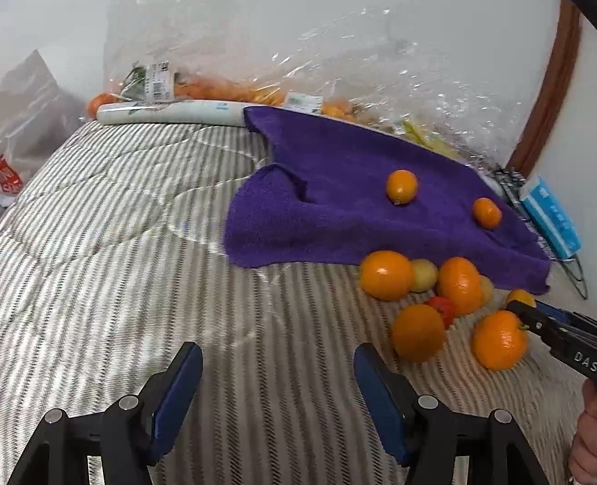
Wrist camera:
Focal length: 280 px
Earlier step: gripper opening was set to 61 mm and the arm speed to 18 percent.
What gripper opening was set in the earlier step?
The gripper opening was set to 61 mm.
Along the viewing direction, how far away is point <298, 266>?
7.0 inches.
Point <469, 129> or point <63, 395>: which one is nearer the camera?
Point <63, 395>.
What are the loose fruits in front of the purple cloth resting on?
A striped fabric cover.
At what distance from the camera does the spot at <171, 113> appear?
11.7 inches.
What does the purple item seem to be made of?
It seems to be made of a soft fabric, like a towel.
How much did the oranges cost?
Can't tell from the photo.
In this picture, how far from the camera is point <418, 381>?
5.3 inches.
